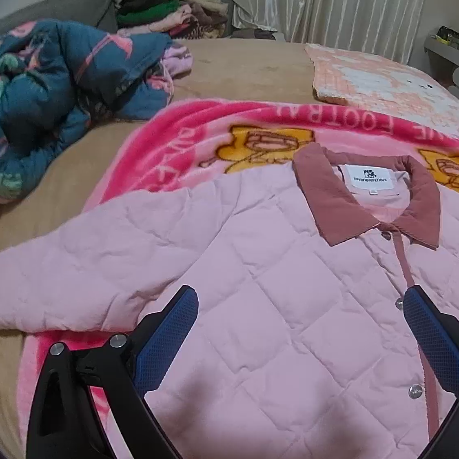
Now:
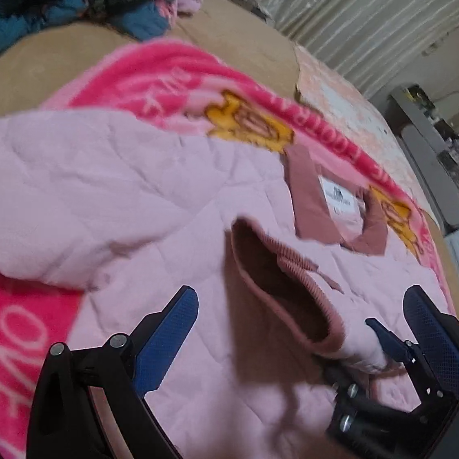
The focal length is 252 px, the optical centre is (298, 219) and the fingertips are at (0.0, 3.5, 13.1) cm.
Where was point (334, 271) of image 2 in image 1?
[365, 258]
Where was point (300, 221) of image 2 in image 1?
[319, 220]
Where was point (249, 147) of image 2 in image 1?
[255, 169]
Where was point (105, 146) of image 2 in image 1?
[126, 224]
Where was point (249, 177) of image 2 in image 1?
[256, 199]
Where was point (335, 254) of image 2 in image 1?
[369, 241]
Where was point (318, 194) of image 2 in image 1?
[337, 186]
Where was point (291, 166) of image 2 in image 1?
[299, 170]
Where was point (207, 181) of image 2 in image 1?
[214, 218]
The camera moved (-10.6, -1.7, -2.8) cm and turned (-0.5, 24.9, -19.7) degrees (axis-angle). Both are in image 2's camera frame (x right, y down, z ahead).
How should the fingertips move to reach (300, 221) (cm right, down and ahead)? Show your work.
Match in image 1: (319, 220)
Lens distortion: small
Corrected for the turn = (319, 220) rotated by (0.5, -24.9, 19.7) degrees = (207, 206)
Disparity in x = 207 − 300 = -93 px
Pixels from centre = 207 − 298 = -91 px
Depth = (focal length × move right − pixels from centre × move ahead) / disparity = (252 × (-10.6) − (-91) × (-2.8)) / (-93) = (-2671.2 − 254.8) / (-93) = -2926 / (-93) = 31.5 cm
Right of the camera = (x − centre x) × depth / focal length = (300 − 298) × 31.5 / 252 = 0.2 cm
Down from the camera = (y − centre y) × depth / focal length = (221 − 219) × 31.5 / 252 = 0.2 cm
Offset = (right, down, depth) − fingertips = (0.2, 0.2, 31.5) − (0.0, 3.5, 13.1) = (0.2, -3.3, 18.4) cm
Between the fingers? no
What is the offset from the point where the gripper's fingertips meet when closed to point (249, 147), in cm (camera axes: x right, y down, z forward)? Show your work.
Match in image 1: (255, 169)
Lens distortion: small
Corrected for the turn = (255, 169) rotated by (0.5, -24.9, 19.7) degrees = (152, 123)
Disparity in x = 152 − 249 = -97 px
Pixels from centre = 152 − 298 = -146 px
Depth = (focal length × move right − pixels from centre × move ahead) / disparity = (252 × (-10.6) − (-146) × (-2.8)) / (-97) = (-2671.2 − 408.8) / (-97) = -3080 / (-97) = 31.8 cm
Right of the camera ≈ -6.5 cm
Down from the camera ≈ -9.6 cm
Offset = (right, down, depth) − fingertips = (-6.5, -9.6, 31.8) − (0.0, 3.5, 13.1) = (-6.5, -13.1, 18.7) cm
Between the fingers? no
